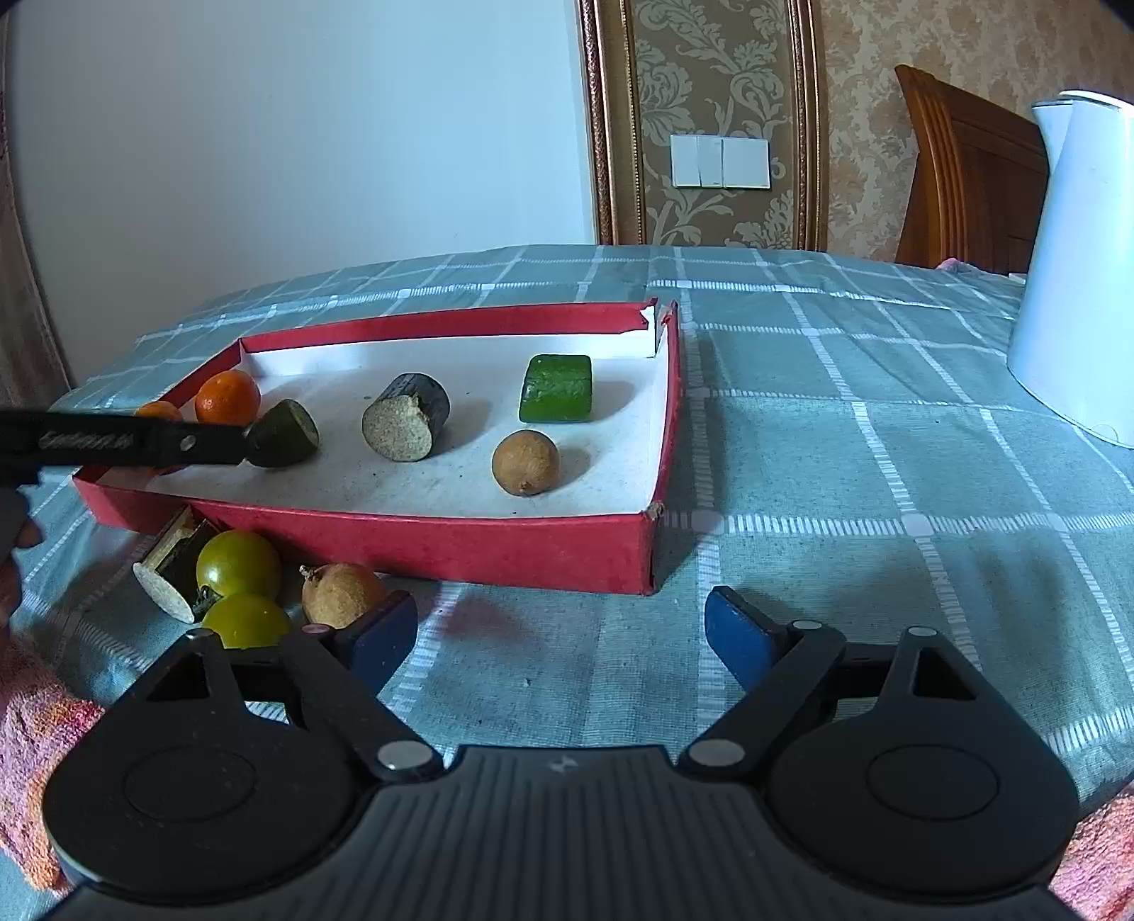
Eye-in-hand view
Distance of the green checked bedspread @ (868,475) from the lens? Around 20.9 cm.
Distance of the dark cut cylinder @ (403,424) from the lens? Around 22.9 cm.
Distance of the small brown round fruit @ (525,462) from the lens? Around 20.4 cm.
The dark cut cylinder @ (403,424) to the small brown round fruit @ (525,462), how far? Around 6.4 cm.
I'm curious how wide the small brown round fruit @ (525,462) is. Around 2.7 cm.
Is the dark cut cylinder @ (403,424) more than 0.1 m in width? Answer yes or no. No.
